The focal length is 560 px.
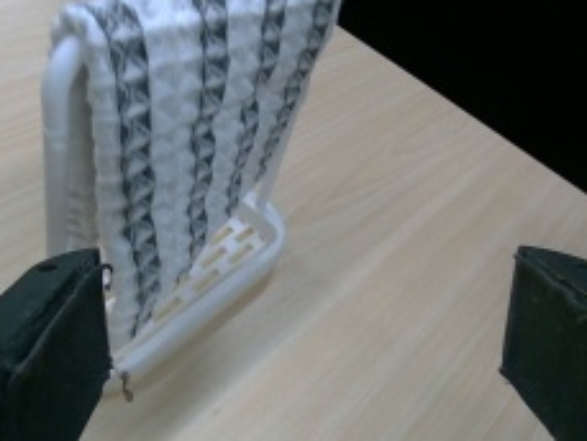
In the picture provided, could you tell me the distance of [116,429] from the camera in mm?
265

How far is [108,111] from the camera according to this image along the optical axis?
0.15m

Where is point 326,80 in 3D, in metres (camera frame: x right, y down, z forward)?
(0.031, -0.132, 0.535)

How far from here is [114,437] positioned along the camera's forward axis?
262 millimetres

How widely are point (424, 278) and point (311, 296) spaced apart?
9.0cm

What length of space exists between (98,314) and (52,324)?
0.052 ft

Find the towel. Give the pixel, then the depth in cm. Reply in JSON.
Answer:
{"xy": [193, 124], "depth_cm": 18.9}

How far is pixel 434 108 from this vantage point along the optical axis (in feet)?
1.82

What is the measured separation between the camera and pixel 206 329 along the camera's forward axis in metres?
0.32

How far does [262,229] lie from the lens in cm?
35.8

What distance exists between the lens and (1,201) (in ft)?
1.10

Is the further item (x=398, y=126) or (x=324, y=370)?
(x=398, y=126)

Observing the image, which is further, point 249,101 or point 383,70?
point 383,70

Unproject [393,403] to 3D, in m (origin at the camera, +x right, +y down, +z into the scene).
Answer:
(0.057, 0.106, 0.321)

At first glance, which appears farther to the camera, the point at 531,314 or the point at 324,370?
the point at 324,370

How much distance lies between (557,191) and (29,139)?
447 millimetres

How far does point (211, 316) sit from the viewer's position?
31.4 centimetres

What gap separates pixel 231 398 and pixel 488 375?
167mm
